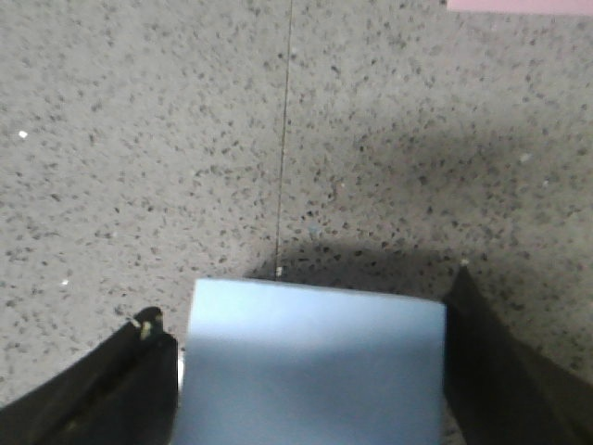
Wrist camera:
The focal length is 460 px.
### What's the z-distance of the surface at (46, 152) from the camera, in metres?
roughly 0.180 metres

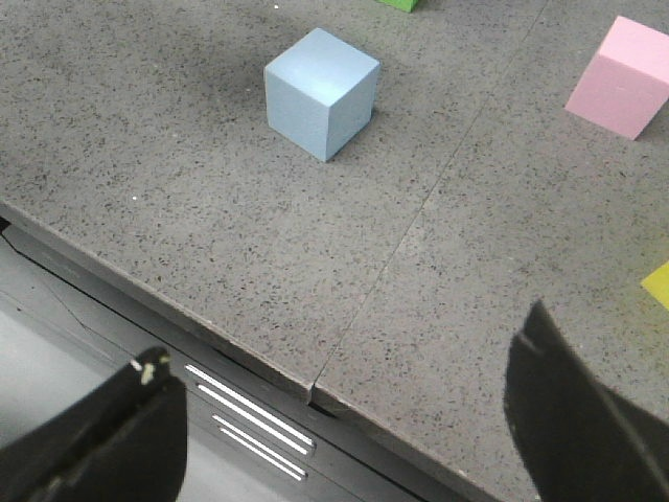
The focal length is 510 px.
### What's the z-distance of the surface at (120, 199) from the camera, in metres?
roughly 0.365 metres

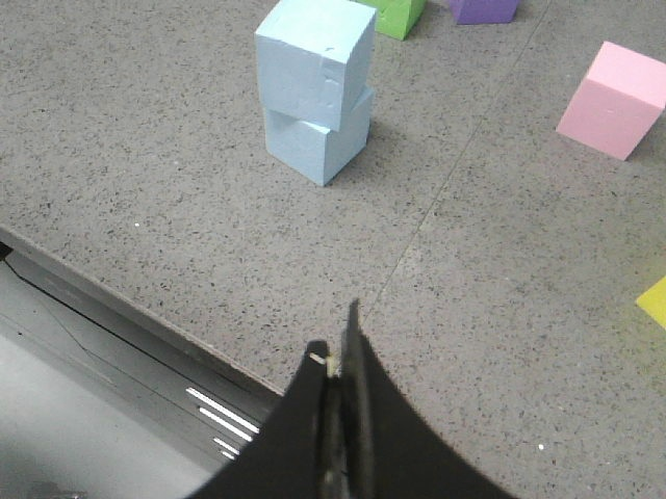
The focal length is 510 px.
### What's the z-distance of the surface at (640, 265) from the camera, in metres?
roughly 0.384 metres

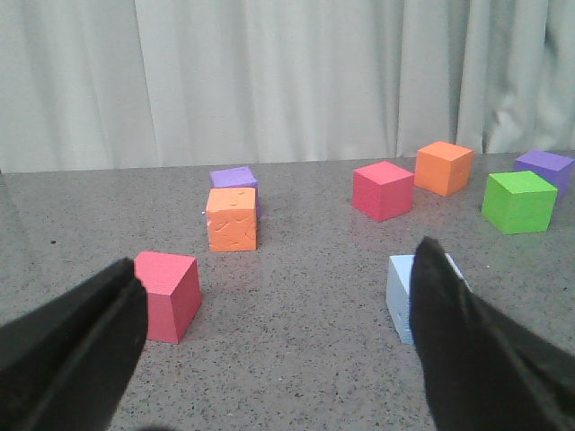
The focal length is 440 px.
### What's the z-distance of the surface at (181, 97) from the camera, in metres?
roughly 0.776 metres

